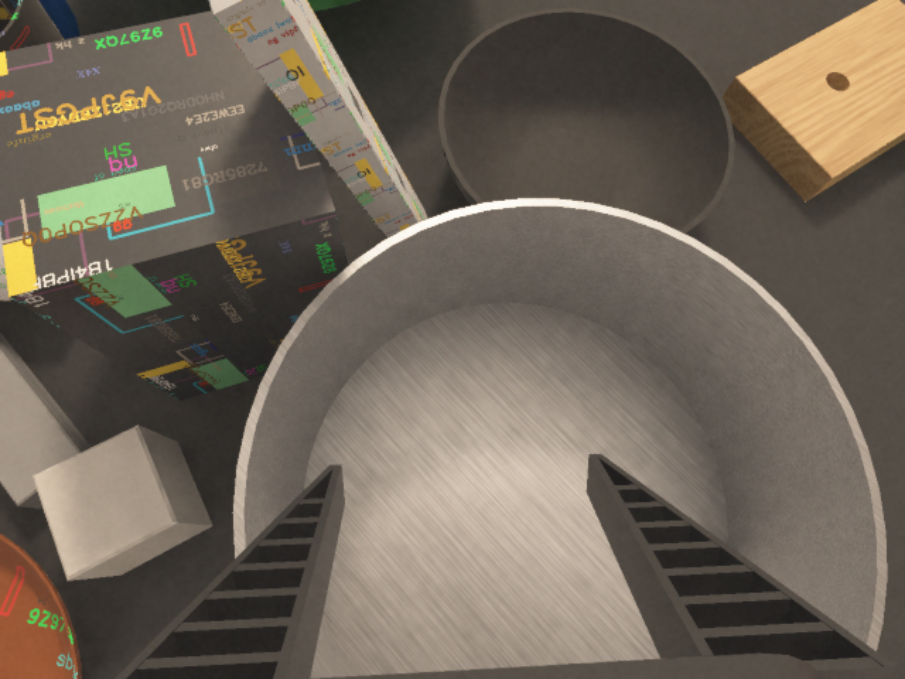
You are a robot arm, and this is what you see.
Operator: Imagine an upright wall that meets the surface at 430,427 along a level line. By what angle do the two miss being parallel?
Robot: 90 deg
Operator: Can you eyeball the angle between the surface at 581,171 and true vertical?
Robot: 90 deg
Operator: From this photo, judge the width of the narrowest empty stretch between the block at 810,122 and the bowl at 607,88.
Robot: 4.4 cm
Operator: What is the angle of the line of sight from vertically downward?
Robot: 20 deg
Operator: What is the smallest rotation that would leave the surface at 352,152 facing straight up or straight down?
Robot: 90 deg
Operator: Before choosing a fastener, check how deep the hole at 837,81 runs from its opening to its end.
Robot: 0.8 cm
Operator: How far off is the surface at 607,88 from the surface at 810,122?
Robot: 12.2 cm
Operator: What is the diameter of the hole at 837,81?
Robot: 1.5 cm
